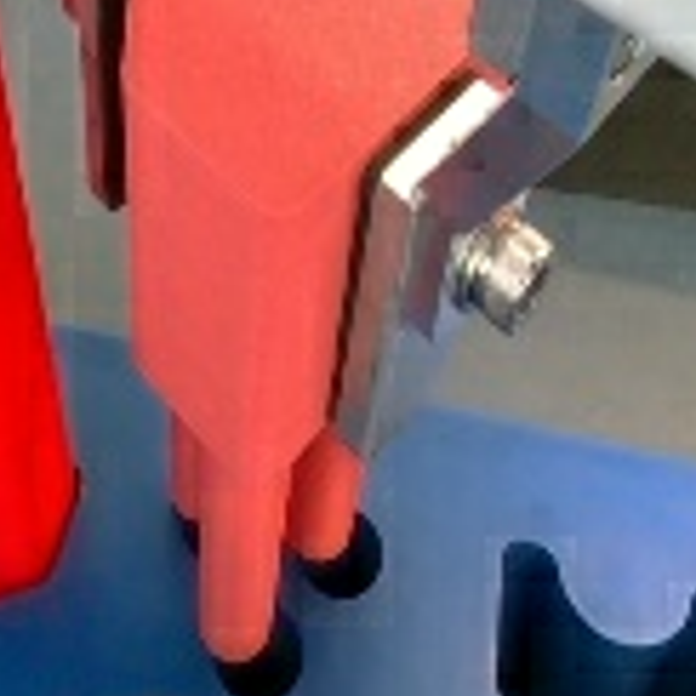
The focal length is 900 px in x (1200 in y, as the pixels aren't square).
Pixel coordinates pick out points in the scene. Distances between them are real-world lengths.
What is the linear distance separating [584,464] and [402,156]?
0.119m

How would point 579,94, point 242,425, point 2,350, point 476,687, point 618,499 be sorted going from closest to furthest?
point 579,94 → point 242,425 → point 2,350 → point 476,687 → point 618,499

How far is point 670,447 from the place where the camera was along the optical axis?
11.45 inches

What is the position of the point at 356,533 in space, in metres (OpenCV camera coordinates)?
(0.002, 0.032, 0.208)

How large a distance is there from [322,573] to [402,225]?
103 millimetres

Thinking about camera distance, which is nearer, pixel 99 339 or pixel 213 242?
pixel 213 242

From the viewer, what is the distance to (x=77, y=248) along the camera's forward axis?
1.045 ft

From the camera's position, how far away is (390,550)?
0.200 m

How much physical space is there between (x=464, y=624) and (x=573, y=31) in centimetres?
11.4

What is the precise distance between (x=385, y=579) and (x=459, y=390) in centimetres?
10.7

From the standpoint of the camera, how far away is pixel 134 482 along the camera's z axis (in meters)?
0.204

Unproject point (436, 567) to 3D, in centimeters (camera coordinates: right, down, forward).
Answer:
(1.9, 3.6, 19.8)

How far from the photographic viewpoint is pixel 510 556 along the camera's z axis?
8.10 inches

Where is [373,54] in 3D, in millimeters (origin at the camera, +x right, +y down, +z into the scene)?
(3, -30, 127)

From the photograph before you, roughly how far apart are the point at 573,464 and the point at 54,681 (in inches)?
4.86

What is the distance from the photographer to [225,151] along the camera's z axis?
0.370 feet

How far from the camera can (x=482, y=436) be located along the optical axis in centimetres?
22.0

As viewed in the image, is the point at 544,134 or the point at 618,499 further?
the point at 618,499

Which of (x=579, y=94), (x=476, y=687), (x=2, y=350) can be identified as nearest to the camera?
(x=579, y=94)

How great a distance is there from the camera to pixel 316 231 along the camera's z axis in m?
0.115

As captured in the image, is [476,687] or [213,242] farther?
[476,687]

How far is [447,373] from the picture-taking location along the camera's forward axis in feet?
0.982
